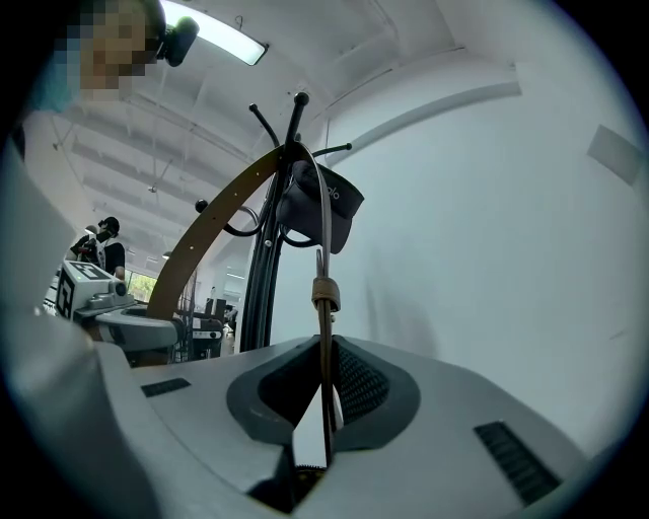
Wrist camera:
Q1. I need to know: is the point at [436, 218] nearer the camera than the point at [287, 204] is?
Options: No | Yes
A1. No

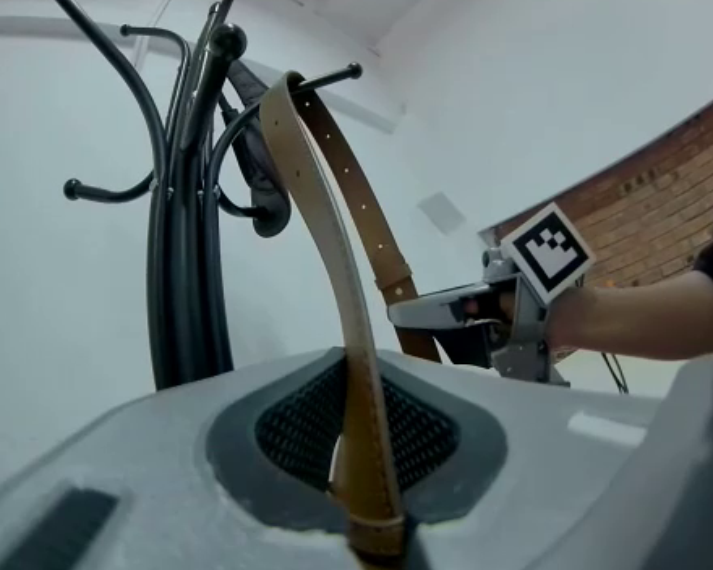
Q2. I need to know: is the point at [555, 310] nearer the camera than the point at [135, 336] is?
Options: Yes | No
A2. Yes

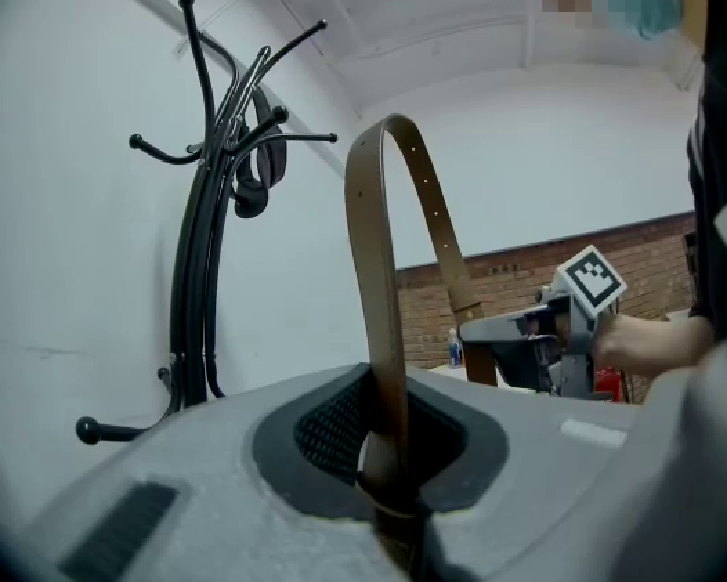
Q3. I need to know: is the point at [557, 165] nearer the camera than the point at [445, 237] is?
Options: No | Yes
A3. No

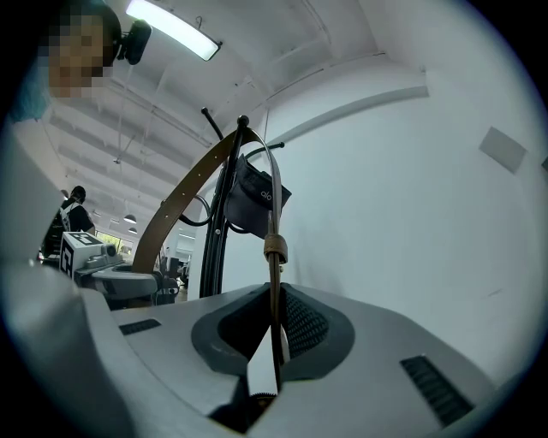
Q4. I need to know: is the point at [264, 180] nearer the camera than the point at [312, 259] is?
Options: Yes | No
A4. Yes

